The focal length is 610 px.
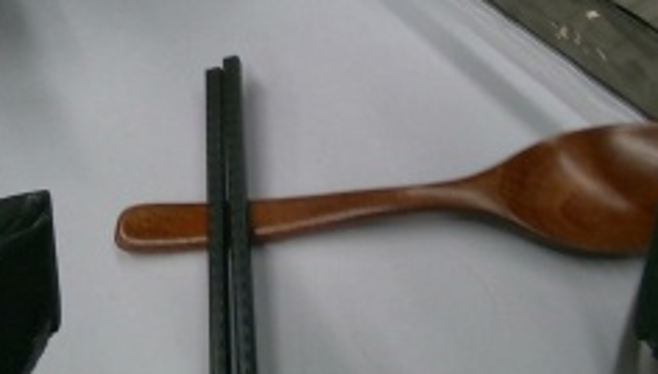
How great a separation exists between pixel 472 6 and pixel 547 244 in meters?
0.106

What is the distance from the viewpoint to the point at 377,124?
21.2cm

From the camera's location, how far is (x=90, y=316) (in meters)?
0.181

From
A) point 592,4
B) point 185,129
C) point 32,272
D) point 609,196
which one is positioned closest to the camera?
point 32,272

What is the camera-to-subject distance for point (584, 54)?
0.208 m

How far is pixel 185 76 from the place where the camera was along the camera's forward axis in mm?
236

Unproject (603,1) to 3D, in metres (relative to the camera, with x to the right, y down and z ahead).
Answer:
(0.083, -0.057, 0.189)

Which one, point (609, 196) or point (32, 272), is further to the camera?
point (609, 196)

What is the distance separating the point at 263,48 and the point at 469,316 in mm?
131

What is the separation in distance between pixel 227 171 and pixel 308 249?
3.7 cm

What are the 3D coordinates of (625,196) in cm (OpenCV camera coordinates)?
(8.0, 0.2, 17.1)

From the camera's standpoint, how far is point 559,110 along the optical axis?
0.207 meters

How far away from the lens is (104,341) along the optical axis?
17.6 centimetres

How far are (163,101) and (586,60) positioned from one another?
0.152m

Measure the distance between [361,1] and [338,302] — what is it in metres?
0.132

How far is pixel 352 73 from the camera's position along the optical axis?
0.227 meters

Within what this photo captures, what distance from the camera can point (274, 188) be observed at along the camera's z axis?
201mm

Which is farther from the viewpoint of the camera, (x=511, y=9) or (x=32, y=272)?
(x=511, y=9)

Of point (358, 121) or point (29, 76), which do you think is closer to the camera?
point (358, 121)

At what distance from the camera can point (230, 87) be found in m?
0.211

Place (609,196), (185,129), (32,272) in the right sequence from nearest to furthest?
1. (32,272)
2. (609,196)
3. (185,129)

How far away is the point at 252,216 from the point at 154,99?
0.247ft

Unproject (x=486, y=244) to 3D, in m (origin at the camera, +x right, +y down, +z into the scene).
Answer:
(0.046, 0.017, 0.182)
